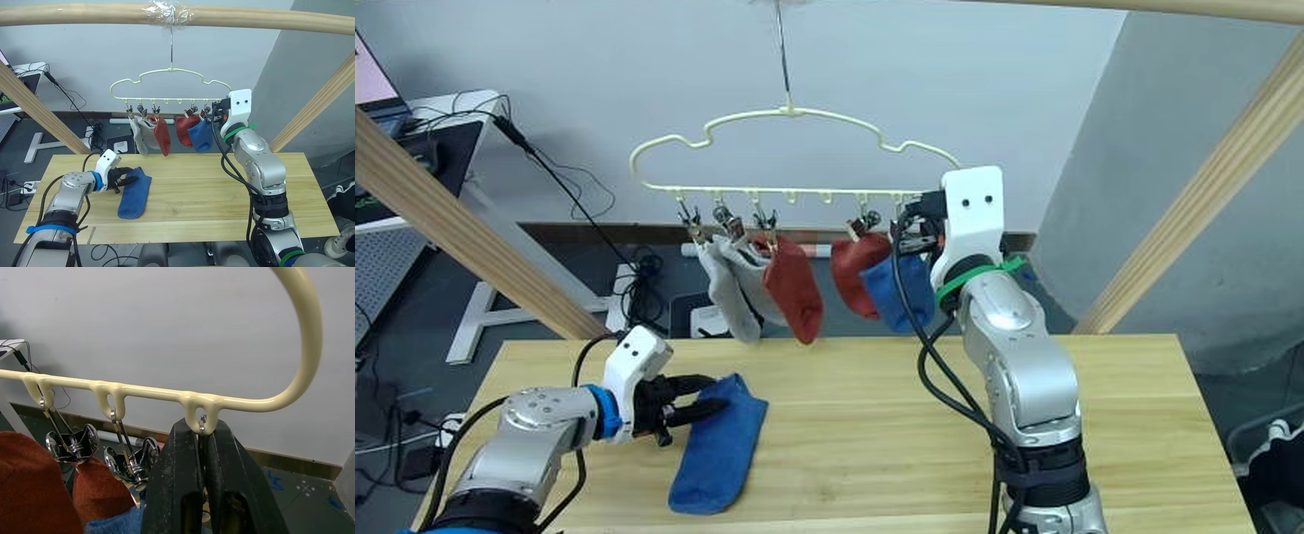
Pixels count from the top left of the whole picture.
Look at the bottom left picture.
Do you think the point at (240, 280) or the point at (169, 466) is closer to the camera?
The point at (169, 466).
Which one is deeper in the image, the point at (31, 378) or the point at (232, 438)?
The point at (31, 378).
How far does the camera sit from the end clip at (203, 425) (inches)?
3.2 in.
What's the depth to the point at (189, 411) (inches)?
3.2 in.
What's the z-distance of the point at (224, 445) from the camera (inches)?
2.9 in.
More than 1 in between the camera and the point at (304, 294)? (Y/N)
Y.
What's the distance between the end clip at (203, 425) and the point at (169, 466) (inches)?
0.8 in.
